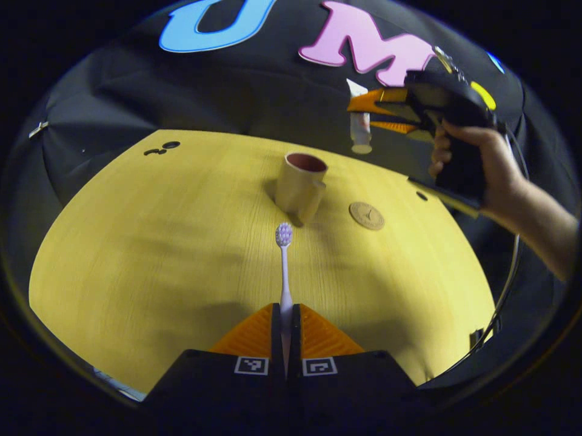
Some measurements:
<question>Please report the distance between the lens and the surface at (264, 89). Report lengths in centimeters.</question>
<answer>About 39.8 cm.</answer>
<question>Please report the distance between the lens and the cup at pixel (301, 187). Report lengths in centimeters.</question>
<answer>About 29.7 cm.</answer>
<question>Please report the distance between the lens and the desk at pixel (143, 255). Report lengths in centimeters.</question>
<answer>About 20.3 cm.</answer>
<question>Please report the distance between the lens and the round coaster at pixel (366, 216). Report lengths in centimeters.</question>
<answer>About 38.3 cm.</answer>
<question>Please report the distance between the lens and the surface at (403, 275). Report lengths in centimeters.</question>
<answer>About 28.6 cm.</answer>
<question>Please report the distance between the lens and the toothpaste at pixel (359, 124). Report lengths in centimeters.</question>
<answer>About 19.1 cm.</answer>
